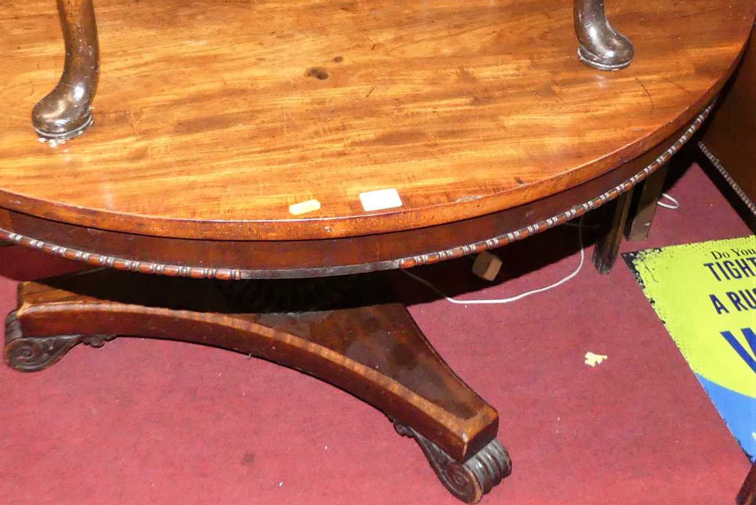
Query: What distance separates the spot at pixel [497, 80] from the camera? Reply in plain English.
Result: The camera is separated from the spot at pixel [497, 80] by 159 cm.
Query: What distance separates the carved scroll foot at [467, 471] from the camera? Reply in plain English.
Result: The camera is separated from the carved scroll foot at [467, 471] by 198 cm.
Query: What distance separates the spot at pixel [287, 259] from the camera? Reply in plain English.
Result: The camera is separated from the spot at pixel [287, 259] by 149 cm.
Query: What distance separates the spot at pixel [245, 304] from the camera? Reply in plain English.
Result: The camera is separated from the spot at pixel [245, 304] by 209 cm.
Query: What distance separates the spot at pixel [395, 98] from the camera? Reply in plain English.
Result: The camera is separated from the spot at pixel [395, 98] by 157 cm.
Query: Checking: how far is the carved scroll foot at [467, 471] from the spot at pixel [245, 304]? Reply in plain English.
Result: The direct distance between the carved scroll foot at [467, 471] and the spot at pixel [245, 304] works out to 41 cm.
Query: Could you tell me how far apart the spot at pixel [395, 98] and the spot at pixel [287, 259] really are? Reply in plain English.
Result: Measured in 3D, the distance from the spot at pixel [395, 98] to the spot at pixel [287, 259] is 23 cm.
